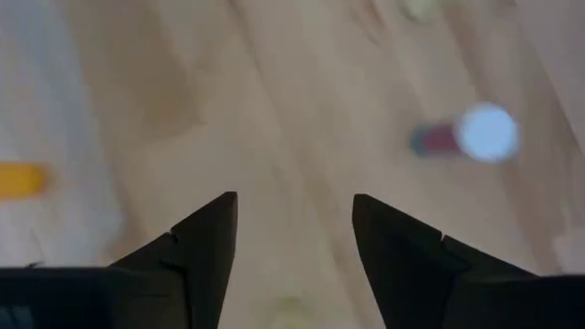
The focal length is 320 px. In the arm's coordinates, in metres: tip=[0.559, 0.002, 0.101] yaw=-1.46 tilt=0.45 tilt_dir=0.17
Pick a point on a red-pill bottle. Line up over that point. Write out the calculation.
Red-pill bottle: at (476, 136)
Going straight down, the gripper lands at: (293, 200)
Gap right in the picture ≈ 0.085 m
Gap up in the picture ≈ 0.031 m
Picture right, in the arm's axes = (cos(yaw), sin(yaw)) = (cos(-1.46), sin(-1.46)) = (0.111, -0.994)
Picture up, in the arm's axes = (-sin(yaw), cos(yaw)) = (0.994, 0.111)
Move = gap right × picture right + gap up × picture up = 0.085 × (0.111, -0.994) + 0.031 × (0.994, 0.111) = (0.040, -0.081) m
New position = tip + move = (0.559, 0.002) + (0.040, -0.081) = (0.599, -0.079) m
Distance to move = √(0.040² + (-0.081)²) = 0.090 m
Already lined up (within 0.02 m)? 0.090 ≥ 0.02, so no
